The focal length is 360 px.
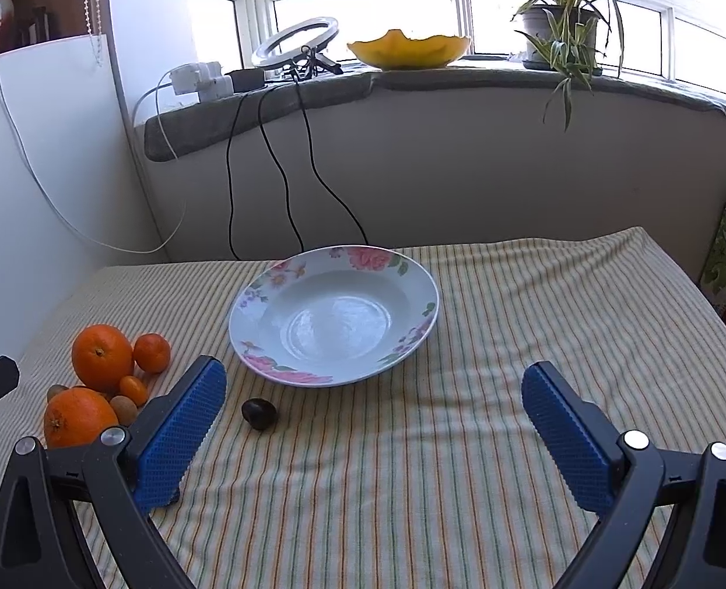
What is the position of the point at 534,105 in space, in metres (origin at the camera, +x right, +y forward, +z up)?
(0.246, 0.419, 0.265)

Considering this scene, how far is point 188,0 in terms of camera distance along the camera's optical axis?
561mm

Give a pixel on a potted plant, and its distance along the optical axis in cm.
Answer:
(562,29), 30.3 cm

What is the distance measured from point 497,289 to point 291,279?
0.200 metres

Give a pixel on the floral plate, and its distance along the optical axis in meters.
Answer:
[410, 337], 0.264 meters

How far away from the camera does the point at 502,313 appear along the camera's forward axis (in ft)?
0.996

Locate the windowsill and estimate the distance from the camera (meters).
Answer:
(310,101), 0.453 meters

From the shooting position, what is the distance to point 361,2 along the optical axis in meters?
0.912

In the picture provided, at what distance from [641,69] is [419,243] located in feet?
4.016

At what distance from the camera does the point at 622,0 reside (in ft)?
2.229

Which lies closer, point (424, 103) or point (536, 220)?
point (424, 103)

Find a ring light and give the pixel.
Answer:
[297,42]

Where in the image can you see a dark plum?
(258, 413)

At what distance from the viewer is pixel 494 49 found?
3.163 feet

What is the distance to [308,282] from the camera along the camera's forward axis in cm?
35.0

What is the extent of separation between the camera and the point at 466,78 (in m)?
0.413

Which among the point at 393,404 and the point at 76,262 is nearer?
the point at 393,404

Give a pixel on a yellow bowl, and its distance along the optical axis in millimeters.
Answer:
(408, 48), 397 millimeters

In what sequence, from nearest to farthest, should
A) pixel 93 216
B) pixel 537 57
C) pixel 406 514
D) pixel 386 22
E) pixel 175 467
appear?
pixel 175 467
pixel 406 514
pixel 537 57
pixel 93 216
pixel 386 22

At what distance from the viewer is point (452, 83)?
16.49 inches

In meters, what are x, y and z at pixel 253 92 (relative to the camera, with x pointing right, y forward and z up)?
(-0.167, 0.460, 0.300)

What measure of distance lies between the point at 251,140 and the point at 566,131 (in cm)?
47.7

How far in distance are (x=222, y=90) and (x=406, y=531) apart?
0.609m
